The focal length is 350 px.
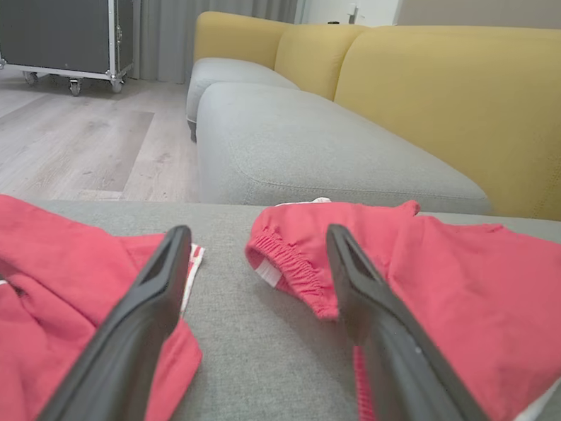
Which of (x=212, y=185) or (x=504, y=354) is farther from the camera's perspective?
(x=212, y=185)

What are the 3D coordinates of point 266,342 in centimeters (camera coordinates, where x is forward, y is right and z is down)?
(21.2, -0.9, 8.1)

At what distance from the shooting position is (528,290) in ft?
0.890

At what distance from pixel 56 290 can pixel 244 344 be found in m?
0.113

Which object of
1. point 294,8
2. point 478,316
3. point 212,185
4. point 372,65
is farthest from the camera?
point 294,8

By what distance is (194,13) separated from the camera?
310.7 cm

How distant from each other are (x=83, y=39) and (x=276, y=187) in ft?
7.200

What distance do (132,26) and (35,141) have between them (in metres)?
1.903

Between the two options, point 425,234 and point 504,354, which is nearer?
point 504,354

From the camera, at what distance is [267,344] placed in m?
0.210

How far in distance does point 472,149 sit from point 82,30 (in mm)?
2296

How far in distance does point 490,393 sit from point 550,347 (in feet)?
0.199

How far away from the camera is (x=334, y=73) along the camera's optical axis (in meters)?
1.638

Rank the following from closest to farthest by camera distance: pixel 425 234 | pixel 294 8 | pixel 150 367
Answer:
pixel 150 367 → pixel 425 234 → pixel 294 8

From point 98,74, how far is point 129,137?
87.6cm

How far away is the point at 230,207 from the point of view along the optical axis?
0.401 metres

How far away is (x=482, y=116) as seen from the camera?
2.718ft

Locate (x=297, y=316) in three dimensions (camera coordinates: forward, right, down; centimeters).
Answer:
(23.7, 1.1, 7.2)

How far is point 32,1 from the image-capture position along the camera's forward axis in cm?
190.4

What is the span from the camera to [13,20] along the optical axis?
1923 millimetres

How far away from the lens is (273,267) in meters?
0.248

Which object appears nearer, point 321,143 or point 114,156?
point 321,143

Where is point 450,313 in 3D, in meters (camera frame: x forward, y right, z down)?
(0.235, 0.113, 0.068)
